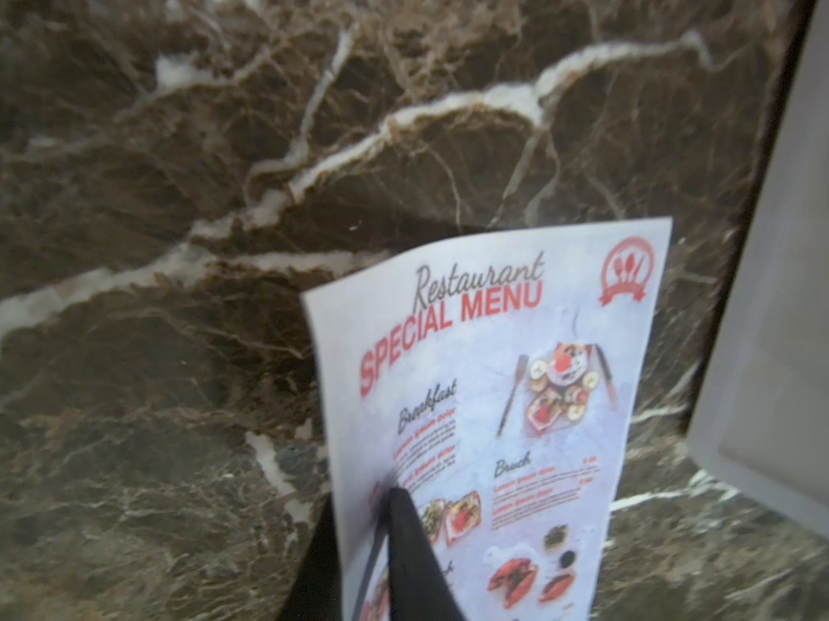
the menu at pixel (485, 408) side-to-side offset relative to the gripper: right by 0.039 metres
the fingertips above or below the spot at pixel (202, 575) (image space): above
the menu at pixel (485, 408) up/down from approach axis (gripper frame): up by 0.007 metres
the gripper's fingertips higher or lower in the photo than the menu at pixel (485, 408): lower
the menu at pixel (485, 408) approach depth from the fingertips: 0.029 metres
